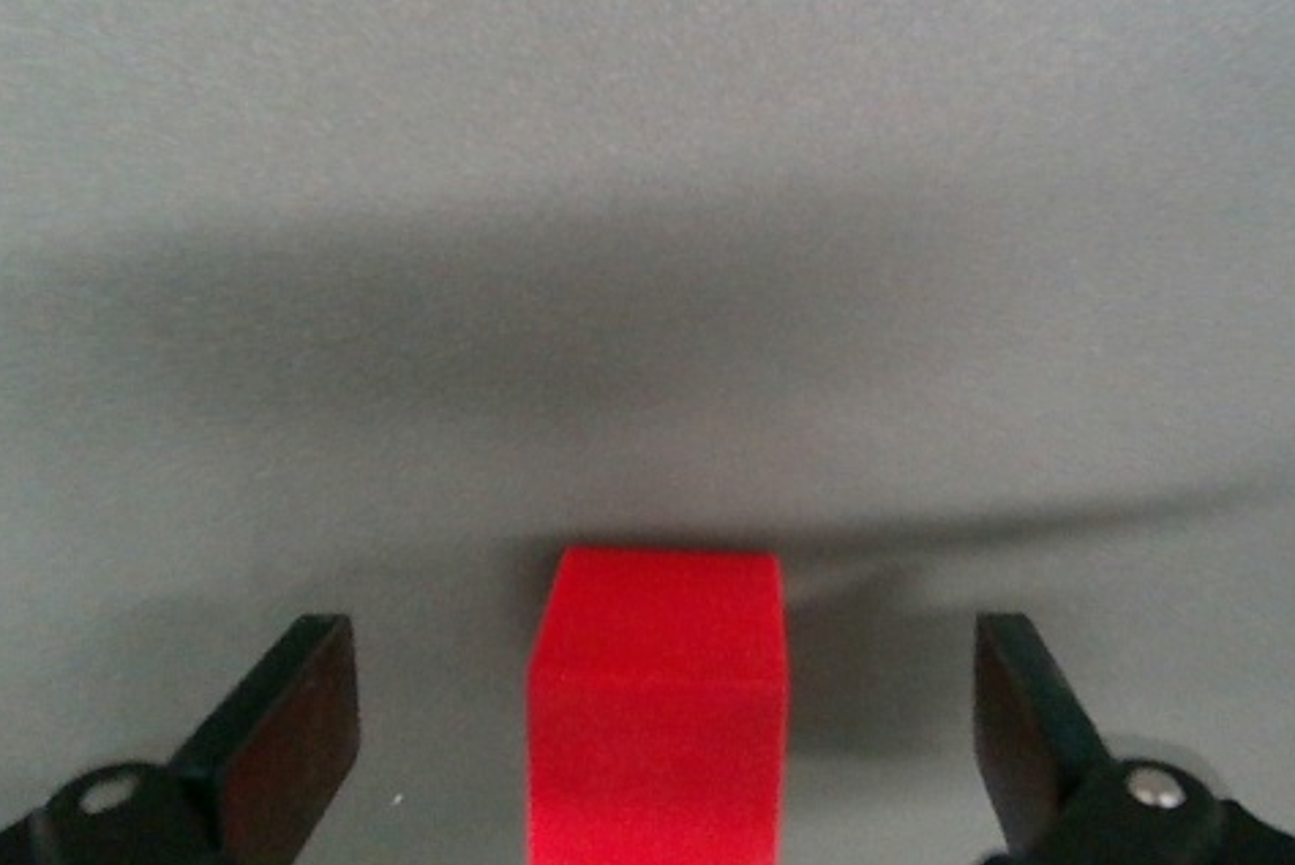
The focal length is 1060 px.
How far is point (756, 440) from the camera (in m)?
0.166
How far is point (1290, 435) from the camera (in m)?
0.166
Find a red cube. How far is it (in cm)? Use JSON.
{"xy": [661, 757], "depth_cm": 13.4}
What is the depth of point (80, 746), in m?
0.175
